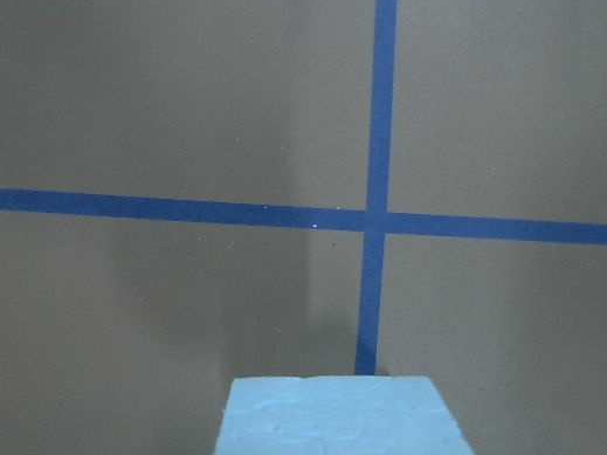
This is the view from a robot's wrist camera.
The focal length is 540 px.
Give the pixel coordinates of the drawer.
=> I don't see the drawer anywhere in the frame.
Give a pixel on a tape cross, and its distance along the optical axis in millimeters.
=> (372, 219), 256 mm
